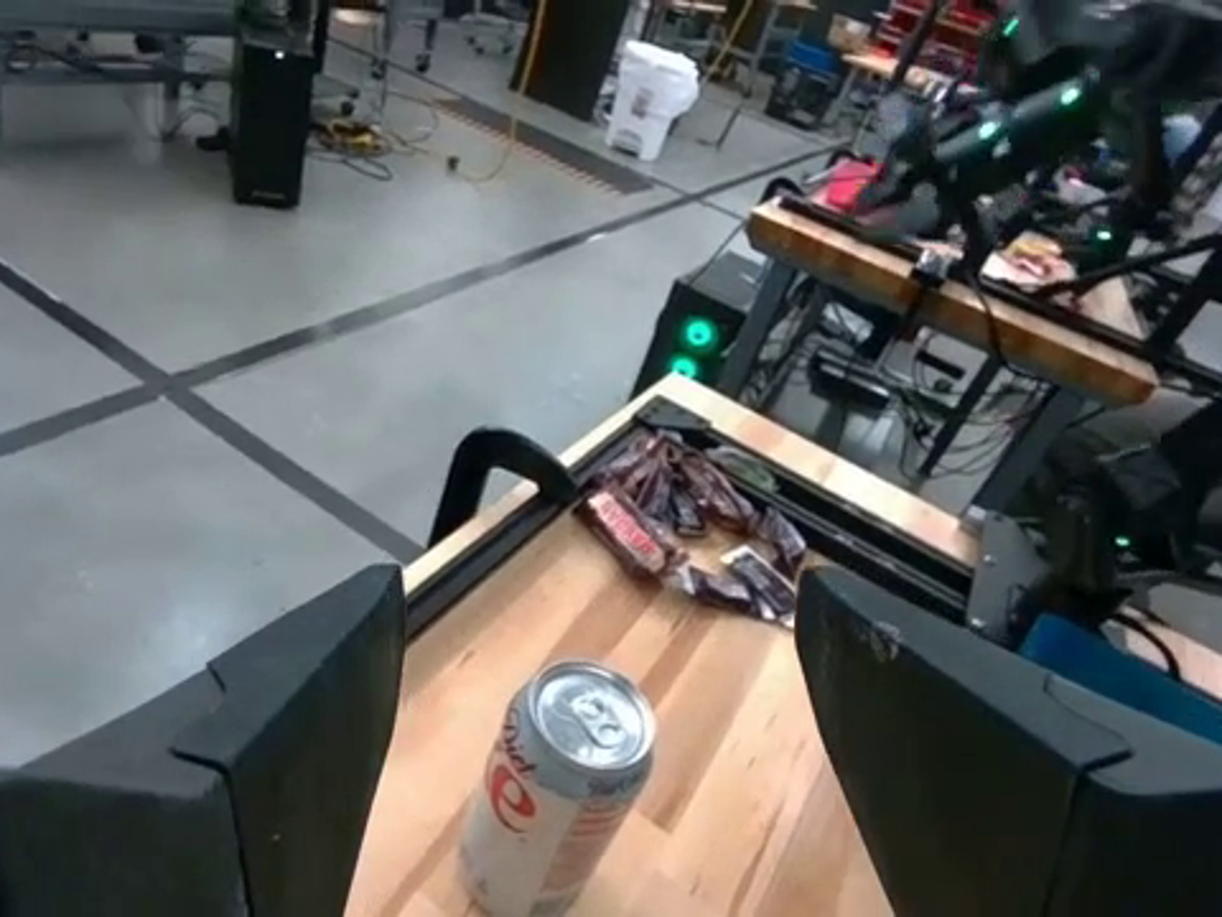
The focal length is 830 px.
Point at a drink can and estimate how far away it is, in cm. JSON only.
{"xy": [568, 762], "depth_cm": 32.2}
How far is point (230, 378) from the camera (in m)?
2.238
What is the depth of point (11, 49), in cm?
300.9
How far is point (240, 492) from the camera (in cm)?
187.5
